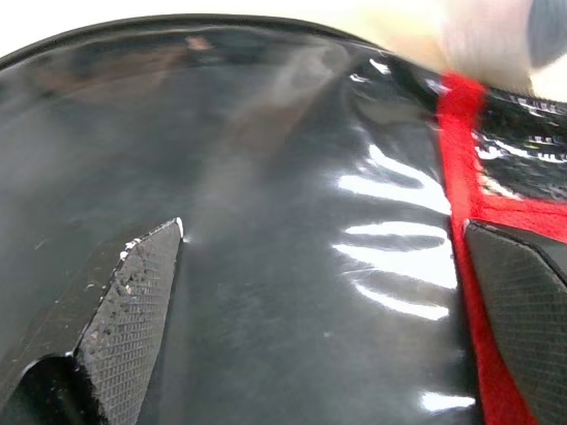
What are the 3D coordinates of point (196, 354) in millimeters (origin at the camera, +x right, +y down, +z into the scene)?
(-20, 32, 93)

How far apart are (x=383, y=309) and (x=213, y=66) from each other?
0.289 ft

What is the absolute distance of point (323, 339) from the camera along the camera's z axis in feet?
0.312

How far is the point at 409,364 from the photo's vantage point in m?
0.092

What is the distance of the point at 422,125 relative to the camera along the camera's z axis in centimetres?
11.7

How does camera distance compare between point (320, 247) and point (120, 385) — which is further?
point (320, 247)

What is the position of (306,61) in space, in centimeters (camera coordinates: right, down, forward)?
(0.7, -4.7, 12.6)

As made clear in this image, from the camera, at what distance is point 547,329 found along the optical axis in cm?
7.0

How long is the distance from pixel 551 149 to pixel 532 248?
0.177ft

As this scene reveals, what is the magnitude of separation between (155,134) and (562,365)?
0.358 ft

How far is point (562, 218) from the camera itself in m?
0.104

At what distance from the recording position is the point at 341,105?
0.120 m

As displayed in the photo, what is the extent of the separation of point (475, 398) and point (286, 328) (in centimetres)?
4.4

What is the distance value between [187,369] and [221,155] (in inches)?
2.24

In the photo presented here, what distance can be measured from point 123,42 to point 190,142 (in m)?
0.042

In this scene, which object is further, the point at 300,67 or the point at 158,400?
the point at 300,67

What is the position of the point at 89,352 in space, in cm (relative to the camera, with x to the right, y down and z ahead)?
(-2.8, 2.0, 6.0)

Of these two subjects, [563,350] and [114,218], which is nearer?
[563,350]

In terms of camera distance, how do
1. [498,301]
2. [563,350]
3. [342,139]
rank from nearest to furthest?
[563,350]
[498,301]
[342,139]

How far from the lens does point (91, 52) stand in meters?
0.125

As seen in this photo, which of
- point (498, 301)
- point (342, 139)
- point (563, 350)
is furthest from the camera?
point (342, 139)

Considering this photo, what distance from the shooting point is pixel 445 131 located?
0.380ft

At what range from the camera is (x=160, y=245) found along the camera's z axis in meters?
0.089
